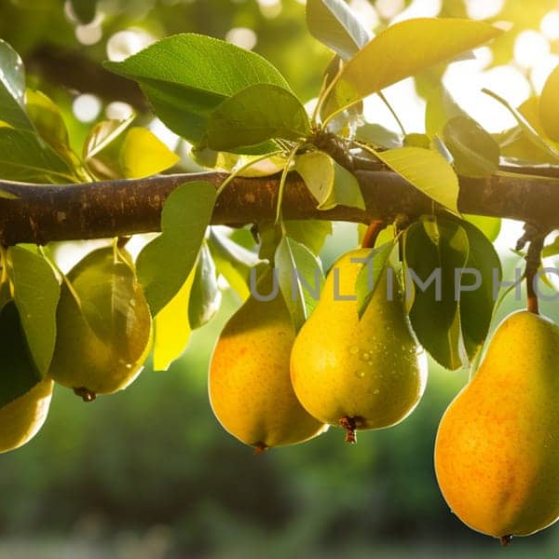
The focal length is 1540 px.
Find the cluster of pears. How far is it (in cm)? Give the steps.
Position in the image: (316, 362)
Edges: (208, 391), (414, 339)
Span in pixels = √((414 - 208)² + (391 - 339)²) = 212 px
True span ≈ 9.8 cm
Depth = focal length · true span / span in pixels = 1540 · 9.8 / 212 = 71.2 cm
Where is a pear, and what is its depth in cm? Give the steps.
Position in the image: (513, 432)
Edges: (496, 537), (535, 317)
Span in pixels = √((535 - 496)² + (537 - 317)²) = 223 px
True span ≈ 10.2 cm
Depth = focal length · true span / span in pixels = 1540 · 10.2 / 223 = 70.4 cm
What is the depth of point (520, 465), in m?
0.69
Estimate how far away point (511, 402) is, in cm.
70.7
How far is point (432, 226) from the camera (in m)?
0.72
